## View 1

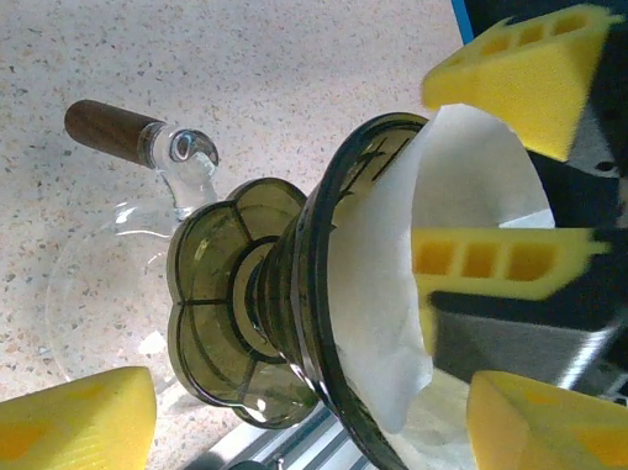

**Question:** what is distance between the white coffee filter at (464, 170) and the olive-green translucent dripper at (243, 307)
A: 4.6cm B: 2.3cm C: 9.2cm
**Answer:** C

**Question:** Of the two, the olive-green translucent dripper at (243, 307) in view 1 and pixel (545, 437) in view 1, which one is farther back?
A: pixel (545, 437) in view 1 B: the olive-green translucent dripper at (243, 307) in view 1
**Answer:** B

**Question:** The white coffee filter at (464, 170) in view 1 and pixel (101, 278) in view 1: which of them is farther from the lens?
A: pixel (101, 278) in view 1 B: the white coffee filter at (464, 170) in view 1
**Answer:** A

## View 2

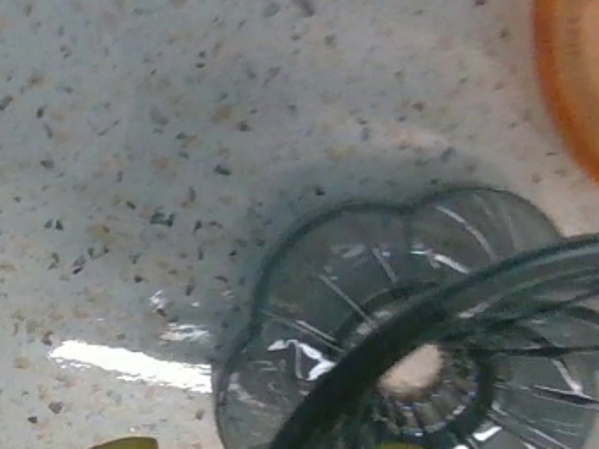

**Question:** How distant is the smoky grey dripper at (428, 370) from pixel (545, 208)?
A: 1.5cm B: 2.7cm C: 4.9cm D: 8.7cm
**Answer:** C

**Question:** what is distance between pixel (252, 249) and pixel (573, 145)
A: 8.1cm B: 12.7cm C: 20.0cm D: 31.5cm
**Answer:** A

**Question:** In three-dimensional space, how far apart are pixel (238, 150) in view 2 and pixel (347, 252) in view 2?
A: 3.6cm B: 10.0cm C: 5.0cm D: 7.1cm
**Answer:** A

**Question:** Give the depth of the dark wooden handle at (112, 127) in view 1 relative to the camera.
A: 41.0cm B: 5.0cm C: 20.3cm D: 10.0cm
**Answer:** C

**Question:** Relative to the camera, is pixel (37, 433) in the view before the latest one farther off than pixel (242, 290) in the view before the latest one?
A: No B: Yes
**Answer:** A

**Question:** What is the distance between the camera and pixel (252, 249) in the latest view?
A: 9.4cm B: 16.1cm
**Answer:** B

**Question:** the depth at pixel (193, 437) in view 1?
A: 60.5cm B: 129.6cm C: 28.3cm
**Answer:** C

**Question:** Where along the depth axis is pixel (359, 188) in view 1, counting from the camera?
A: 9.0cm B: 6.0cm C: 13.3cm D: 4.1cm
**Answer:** C

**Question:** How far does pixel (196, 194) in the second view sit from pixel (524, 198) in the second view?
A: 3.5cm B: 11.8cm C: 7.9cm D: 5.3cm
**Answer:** C

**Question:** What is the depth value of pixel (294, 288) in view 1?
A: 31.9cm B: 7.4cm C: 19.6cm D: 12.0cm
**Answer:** D

